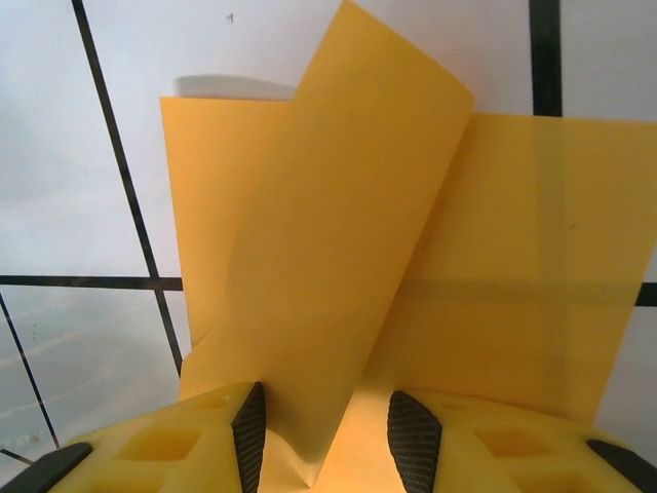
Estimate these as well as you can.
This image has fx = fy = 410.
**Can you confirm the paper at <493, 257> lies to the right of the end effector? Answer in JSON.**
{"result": true}

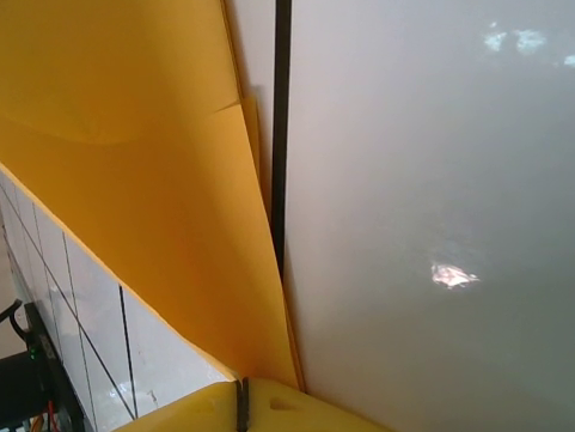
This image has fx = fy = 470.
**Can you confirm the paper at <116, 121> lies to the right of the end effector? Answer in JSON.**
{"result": false}

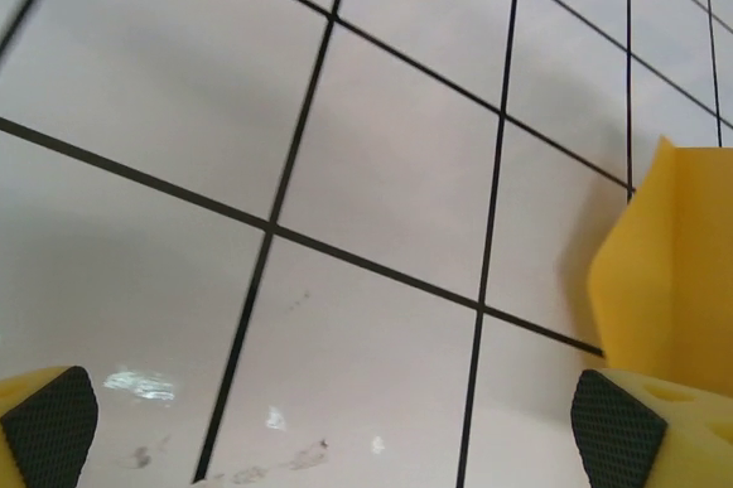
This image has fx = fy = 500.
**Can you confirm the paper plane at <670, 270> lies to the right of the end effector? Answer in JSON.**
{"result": true}

